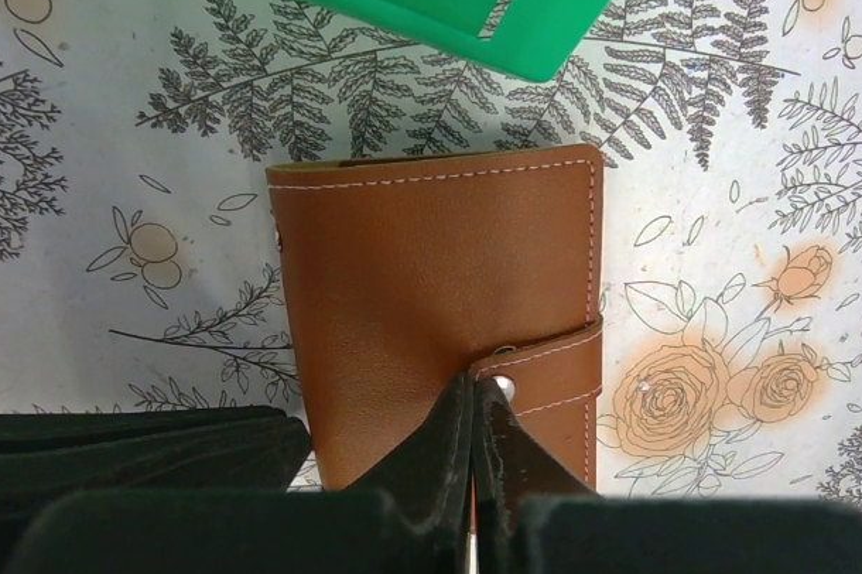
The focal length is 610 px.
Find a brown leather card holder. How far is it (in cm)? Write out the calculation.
Position in the image: (440, 246)
Opposite edges: (289, 320), (597, 315)
Apparent size = sqrt((597 - 289)**2 + (320 - 315)**2) = 308 px
Real size ~ 7.8 cm
Depth = focal length * real size / apparent size = 610 * 7.8 / 308 = 15.4 cm
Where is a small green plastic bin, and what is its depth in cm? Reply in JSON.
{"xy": [424, 4], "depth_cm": 10.5}
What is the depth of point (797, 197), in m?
0.177
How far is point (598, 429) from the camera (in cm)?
19.3
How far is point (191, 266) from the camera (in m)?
0.147
